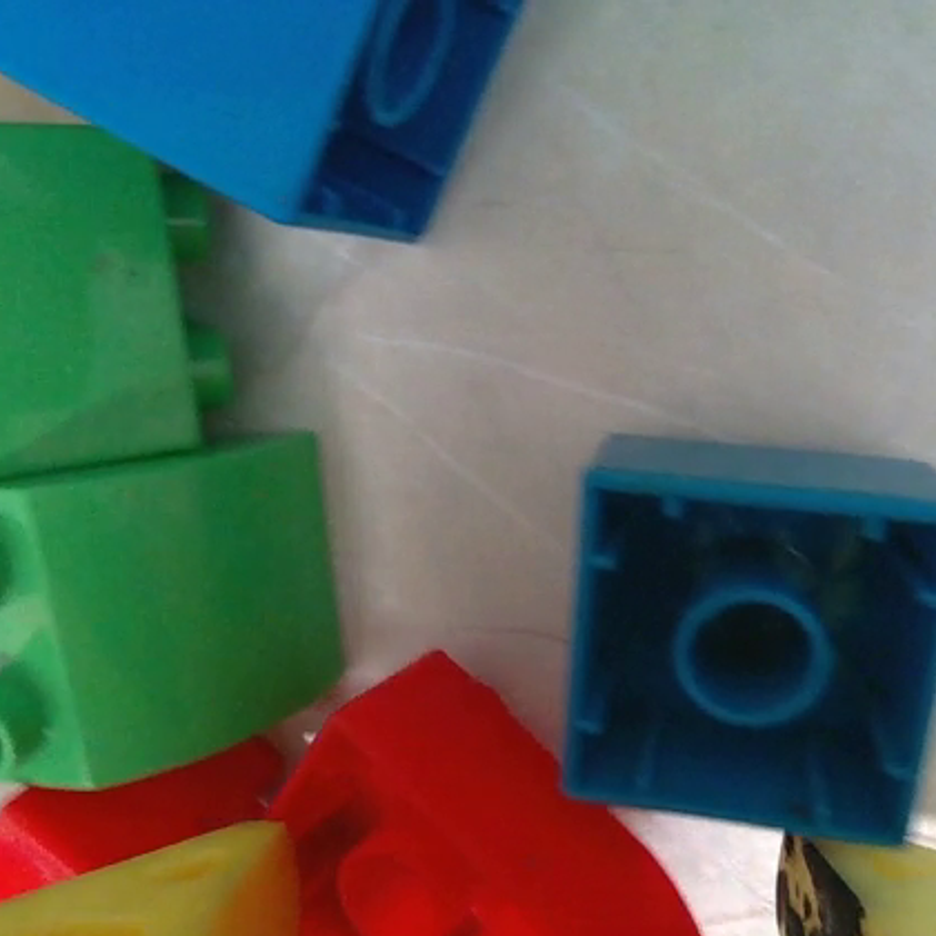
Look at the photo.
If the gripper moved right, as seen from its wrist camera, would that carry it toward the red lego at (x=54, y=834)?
No.

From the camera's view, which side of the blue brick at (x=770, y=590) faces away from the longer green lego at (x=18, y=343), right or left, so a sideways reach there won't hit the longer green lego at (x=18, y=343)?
Right.

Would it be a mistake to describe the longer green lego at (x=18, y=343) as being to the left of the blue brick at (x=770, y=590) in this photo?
No.

